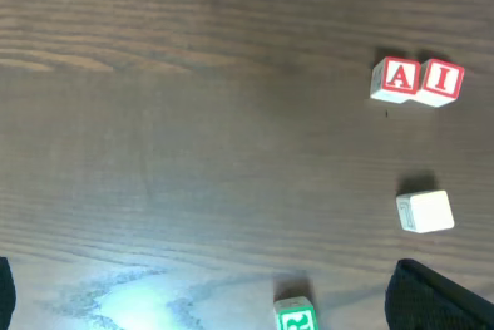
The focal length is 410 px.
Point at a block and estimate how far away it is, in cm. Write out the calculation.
Position in the image: (425, 211)
Edges: (421, 191), (428, 231)
Size in pixels = sqrt((428 - 421)^2 + (231 - 191)^2) = 41 px
True size: about 3.2 cm
Distance from the camera = focal length * true size / size in pixels = 410 * 3.2 / 41 = 32.0 cm
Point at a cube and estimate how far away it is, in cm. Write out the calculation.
Position in the image: (297, 324)
Edges: (278, 326), (317, 319)
Size in pixels = sqrt((317 - 278)^2 + (326 - 319)^2) = 40 px
True size: about 3.0 cm
Distance from the camera = focal length * true size / size in pixels = 410 * 3.0 / 40 = 30.8 cm
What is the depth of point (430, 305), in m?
0.08
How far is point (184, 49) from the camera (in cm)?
39.2
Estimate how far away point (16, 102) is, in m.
0.40
